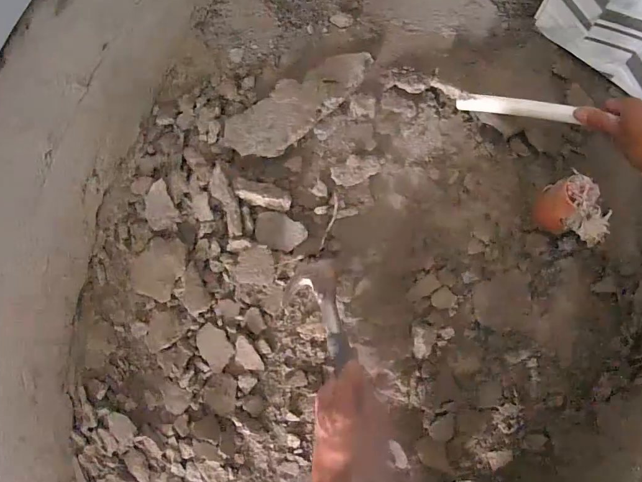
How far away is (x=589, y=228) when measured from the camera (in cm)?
36.5

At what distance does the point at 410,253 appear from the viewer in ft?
1.509

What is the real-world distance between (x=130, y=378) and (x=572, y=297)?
635mm

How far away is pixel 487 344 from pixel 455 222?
16.0cm

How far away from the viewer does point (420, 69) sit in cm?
47.3

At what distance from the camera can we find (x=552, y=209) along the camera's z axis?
0.442 metres

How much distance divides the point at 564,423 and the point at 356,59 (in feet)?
1.929

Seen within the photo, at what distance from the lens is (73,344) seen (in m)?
0.492

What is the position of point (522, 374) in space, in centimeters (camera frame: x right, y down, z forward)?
(25.8, 17.1, 42.4)

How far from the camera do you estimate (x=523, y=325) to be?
0.434 metres

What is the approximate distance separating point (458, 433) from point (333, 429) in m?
0.189

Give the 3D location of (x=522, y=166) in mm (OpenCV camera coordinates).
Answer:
(266, -105, 459)

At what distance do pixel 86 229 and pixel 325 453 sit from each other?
41.2cm

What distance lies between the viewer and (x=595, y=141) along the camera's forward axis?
42.9cm

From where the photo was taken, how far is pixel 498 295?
1.446 feet

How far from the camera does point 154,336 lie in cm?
49.3

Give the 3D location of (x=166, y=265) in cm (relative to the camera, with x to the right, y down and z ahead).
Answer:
(-21.2, 3.0, 49.5)
